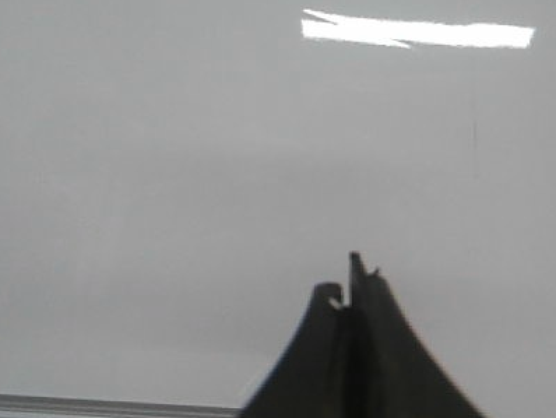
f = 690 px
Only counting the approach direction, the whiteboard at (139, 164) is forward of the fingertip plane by 231 mm.
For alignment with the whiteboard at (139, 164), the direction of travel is left.
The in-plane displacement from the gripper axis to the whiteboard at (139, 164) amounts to 109 mm to the left and 63 mm down.
